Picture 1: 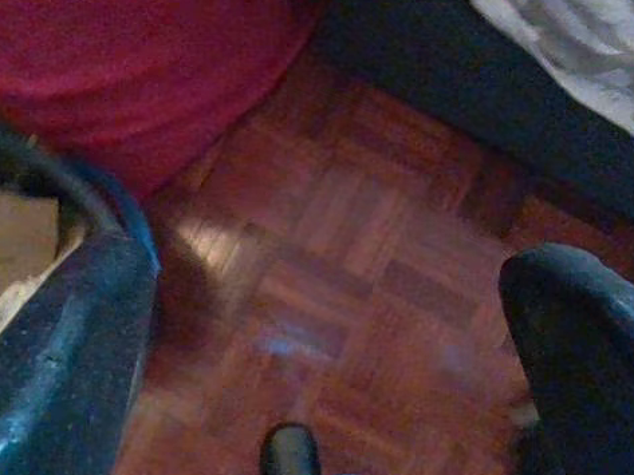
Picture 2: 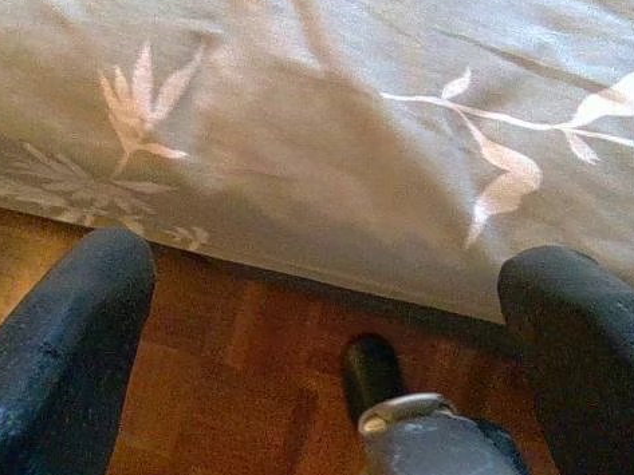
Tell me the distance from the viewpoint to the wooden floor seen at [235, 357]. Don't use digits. seventy centimetres
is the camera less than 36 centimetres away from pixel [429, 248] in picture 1 nope
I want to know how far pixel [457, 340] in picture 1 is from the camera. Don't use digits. sixty-nine centimetres
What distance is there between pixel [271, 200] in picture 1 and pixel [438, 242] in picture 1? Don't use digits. twenty-two centimetres
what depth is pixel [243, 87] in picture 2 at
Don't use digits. twenty-six centimetres
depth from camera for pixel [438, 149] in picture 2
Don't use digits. twenty-six centimetres
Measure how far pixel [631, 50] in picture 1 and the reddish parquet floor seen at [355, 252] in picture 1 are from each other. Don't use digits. thirty-six centimetres
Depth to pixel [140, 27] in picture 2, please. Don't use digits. twenty-six centimetres
